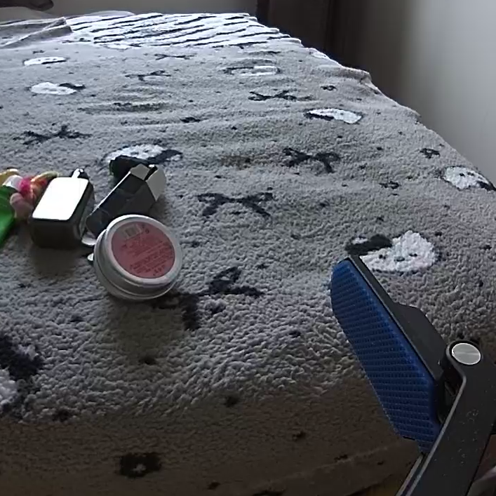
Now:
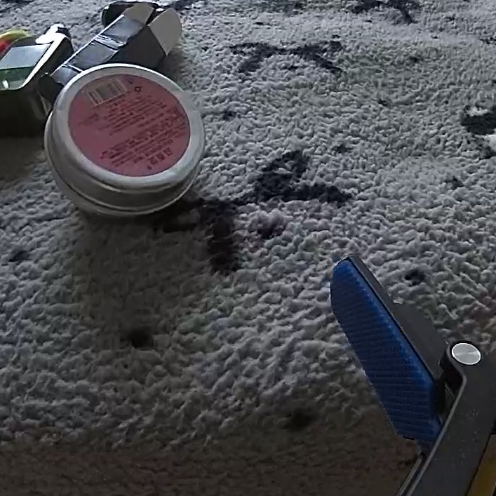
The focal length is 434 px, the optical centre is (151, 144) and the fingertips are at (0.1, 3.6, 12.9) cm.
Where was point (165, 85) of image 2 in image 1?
[161, 228]
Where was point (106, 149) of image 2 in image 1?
[132, 264]
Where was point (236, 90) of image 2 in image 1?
[200, 228]
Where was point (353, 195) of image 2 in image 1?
[265, 292]
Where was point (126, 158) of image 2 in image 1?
[142, 269]
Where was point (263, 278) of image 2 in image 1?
[212, 332]
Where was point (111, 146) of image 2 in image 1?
[134, 262]
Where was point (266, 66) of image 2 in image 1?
[220, 212]
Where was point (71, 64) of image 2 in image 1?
[102, 208]
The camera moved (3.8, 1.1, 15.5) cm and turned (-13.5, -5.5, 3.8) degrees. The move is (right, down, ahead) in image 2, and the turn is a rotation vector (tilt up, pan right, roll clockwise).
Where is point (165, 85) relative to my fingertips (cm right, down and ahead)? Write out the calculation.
Match in image 1: (161, 228)
Lens distortion: small
With the camera's turn undone = (161, 228) rotated by (13.5, 5.5, -3.8) degrees = (205, 123)
Parallax in x = 205 − 165 = 40 px
Pixels from centre = 205 − 151 = 54 px
Depth = (focal length × move right − pixels from centre × move ahead) / parallax = (434 × 3.8 − 54 × 15.5) / 40 = (1649.2 − 837) / 40 = 812.2 / 40 = 20.3 cm
Right of the camera = (x − centre x) × depth / focal length = (165 − 151) × 20.3 / 434 = 0.7 cm
Down from the camera = (y − centre y) × depth / focal length = (85 − 144) × 20.3 / 434 = -2.8 cm
Offset = (right, down, depth) − fingertips = (0.7, -2.8, 20.3) − (0.1, 3.6, 12.9) = (0.6, -6.4, 7.4) cm
Is that point where the fingertips would close? no
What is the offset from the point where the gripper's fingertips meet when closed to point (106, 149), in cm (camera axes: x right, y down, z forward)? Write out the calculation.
Match in image 1: (132, 264)
Lens distortion: small
With the camera's turn undone = (132, 264) rotated by (13.5, 5.5, -3.8) degrees = (178, 158)
Parallax in x = 178 − 106 = 72 px
Pixels from centre = 178 − 151 = 27 px
Depth = (focal length × move right − pixels from centre × move ahead) / parallax = (434 × 3.8 − 27 × 15.5) / 72 = (1649.2 − 418.5) / 72 = 1230.7 / 72 = 17.1 cm
Right of the camera = (x − centre x) × depth / focal length = (106 − 151) × 17.1 / 434 = -1.8 cm
Down from the camera = (y − centre y) × depth / focal length = (149 − 144) × 17.1 / 434 = 0.2 cm
Offset = (right, down, depth) − fingertips = (-1.8, 0.2, 17.1) − (0.1, 3.6, 12.9) = (-1.9, -3.4, 4.2) cm
Is that point where the fingertips would close? no
